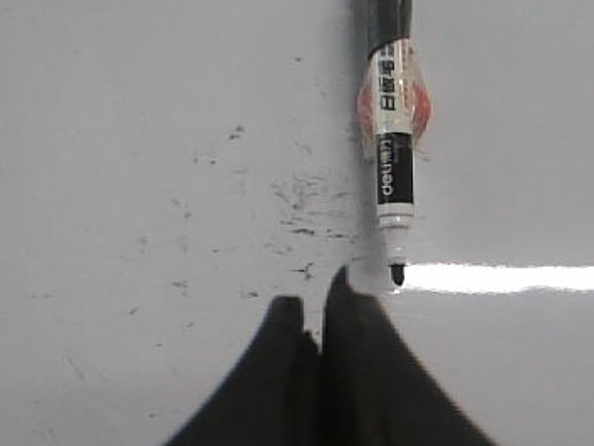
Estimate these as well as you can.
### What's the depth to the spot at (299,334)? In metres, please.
approximately 0.100 metres

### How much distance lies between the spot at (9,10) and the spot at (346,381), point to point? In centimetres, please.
approximately 31.3 centimetres

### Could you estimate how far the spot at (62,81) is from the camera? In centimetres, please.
approximately 35.1 centimetres

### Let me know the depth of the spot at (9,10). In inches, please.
approximately 14.0 inches

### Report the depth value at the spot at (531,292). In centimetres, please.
approximately 33.1 centimetres

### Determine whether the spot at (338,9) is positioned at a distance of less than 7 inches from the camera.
no

